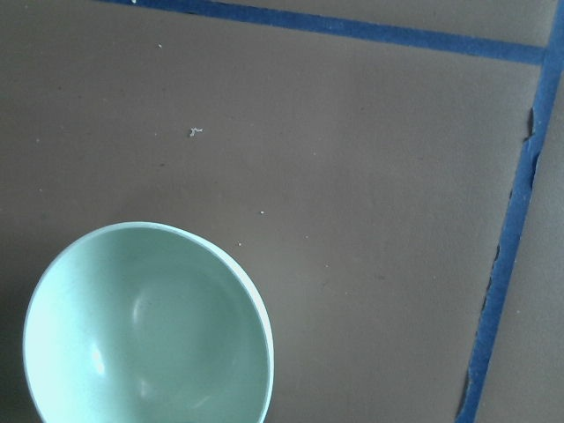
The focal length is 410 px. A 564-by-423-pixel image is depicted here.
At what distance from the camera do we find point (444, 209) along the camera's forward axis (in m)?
0.232

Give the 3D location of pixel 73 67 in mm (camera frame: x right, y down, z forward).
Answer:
(-140, -96, 272)

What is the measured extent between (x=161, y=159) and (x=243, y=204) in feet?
0.202

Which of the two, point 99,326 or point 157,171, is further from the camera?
point 157,171

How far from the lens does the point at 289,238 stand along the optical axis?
0.249 m

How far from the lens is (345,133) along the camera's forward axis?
241 millimetres

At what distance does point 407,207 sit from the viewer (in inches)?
9.28

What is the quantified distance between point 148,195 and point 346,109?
0.137 metres

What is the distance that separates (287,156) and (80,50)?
0.519 feet

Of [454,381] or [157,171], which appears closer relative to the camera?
[454,381]

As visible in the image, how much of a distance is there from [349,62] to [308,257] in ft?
0.389

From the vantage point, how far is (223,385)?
24.1cm

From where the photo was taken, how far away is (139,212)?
0.873ft

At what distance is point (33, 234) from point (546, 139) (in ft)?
1.068

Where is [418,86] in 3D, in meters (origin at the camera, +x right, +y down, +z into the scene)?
(0.077, -0.071, 0.234)

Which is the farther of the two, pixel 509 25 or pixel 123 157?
pixel 123 157

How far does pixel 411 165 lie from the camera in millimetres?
235

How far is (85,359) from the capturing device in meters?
0.238

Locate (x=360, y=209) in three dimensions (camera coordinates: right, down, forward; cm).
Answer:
(4.6, -0.1, 24.1)

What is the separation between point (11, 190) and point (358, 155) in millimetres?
238

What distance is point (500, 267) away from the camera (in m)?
0.227
